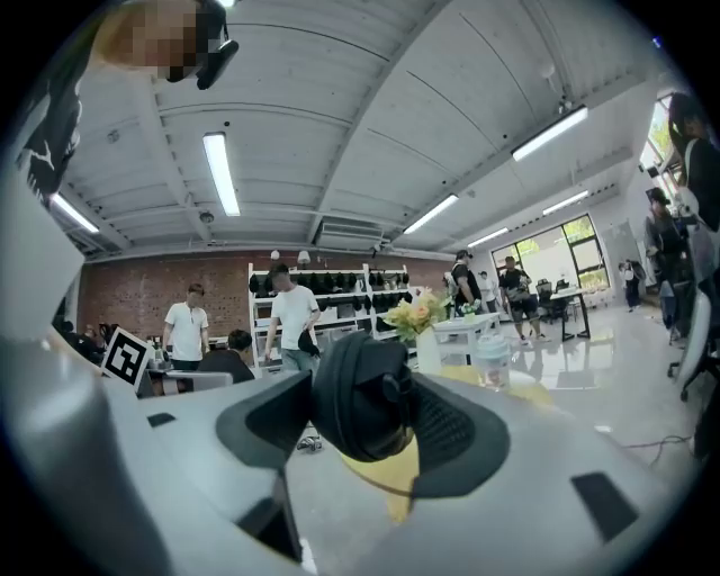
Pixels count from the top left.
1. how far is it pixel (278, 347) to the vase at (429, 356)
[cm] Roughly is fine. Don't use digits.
Two hundred fifty-four centimetres.
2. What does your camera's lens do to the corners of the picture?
It leaves them dark and rounded.
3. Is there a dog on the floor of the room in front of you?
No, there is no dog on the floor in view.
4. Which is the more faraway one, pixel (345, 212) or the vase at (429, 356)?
Pixel (345, 212).
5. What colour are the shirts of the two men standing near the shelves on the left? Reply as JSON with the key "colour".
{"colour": "white"}
